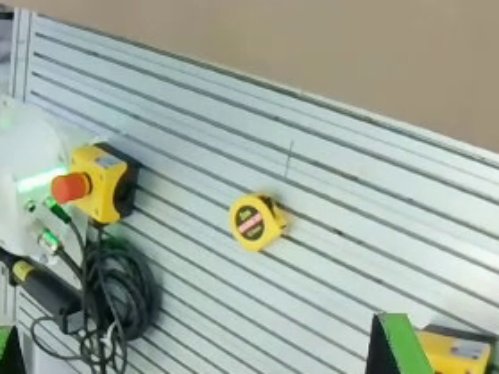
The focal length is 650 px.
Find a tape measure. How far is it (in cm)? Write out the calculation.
Location: (254, 217)
Endpoints: (239, 198), (270, 242)
Span in the image = sqrt((270 - 239)^2 + (242 - 198)^2) = 54 px
Real span: about 5.8 cm
Depth = focal length * real span / span in the image = 650 * 5.8 / 54 = 69.8 cm
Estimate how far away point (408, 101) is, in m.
0.43
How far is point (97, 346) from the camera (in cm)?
90.2
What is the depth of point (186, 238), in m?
0.80
